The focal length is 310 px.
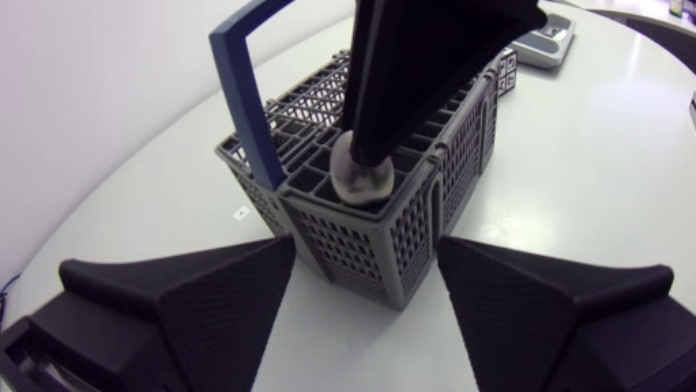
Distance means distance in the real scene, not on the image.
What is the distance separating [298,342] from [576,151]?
0.344m

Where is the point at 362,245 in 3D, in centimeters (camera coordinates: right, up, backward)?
(0.8, -2.6, -16.1)

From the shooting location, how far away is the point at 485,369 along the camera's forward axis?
72 millimetres

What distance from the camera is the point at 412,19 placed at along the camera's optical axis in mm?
83

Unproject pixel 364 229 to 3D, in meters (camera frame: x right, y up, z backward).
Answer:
(0.007, -0.015, -0.141)

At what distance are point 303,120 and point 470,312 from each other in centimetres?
16.9

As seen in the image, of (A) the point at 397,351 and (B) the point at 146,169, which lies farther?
(B) the point at 146,169

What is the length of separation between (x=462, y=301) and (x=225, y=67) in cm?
13.2

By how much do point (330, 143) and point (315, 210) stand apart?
1.86 inches

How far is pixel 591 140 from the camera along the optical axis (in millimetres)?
283

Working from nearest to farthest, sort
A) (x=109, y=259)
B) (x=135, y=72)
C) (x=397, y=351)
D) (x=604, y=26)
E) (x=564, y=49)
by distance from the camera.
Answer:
(x=397, y=351) → (x=109, y=259) → (x=564, y=49) → (x=135, y=72) → (x=604, y=26)

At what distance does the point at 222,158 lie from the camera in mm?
204

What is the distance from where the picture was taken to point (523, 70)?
41.6 cm

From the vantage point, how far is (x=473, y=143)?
9.07 inches

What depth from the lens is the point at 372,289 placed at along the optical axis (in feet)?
0.694

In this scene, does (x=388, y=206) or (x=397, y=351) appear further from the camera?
(x=397, y=351)

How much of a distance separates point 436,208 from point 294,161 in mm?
96

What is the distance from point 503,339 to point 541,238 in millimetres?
210

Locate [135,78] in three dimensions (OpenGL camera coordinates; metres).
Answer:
(-0.427, 0.218, -0.474)

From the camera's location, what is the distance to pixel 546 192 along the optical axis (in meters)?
0.258

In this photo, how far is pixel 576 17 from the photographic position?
1.847 feet

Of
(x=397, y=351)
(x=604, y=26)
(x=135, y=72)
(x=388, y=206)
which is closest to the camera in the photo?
(x=388, y=206)

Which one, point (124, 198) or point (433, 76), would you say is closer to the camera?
point (433, 76)
